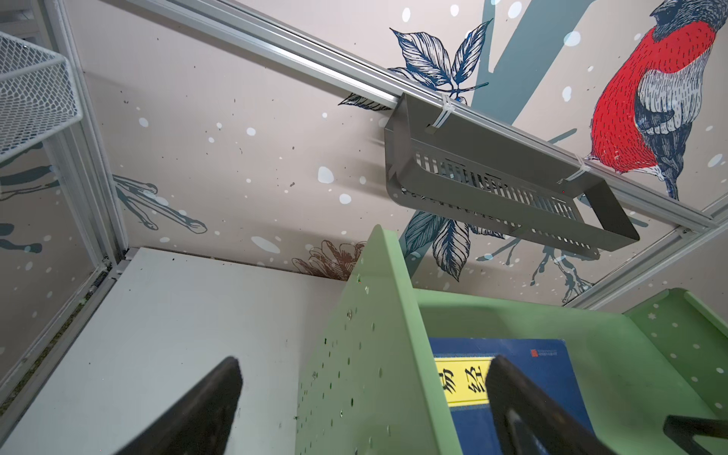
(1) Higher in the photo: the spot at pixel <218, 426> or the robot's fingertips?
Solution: The robot's fingertips.
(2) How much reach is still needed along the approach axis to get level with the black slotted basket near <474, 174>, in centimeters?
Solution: About 32.9 cm.
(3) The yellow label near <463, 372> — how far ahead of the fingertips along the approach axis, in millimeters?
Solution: About 69 mm.
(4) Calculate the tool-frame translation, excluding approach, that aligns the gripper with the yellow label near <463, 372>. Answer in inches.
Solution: Right: 3.2 in and down: 4.1 in.
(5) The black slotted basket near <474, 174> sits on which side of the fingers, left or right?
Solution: Right.
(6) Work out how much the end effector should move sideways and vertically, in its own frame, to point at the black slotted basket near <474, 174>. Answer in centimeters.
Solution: Right: 18.1 cm and down: 3.1 cm.
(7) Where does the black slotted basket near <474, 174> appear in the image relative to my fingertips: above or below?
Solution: Above.
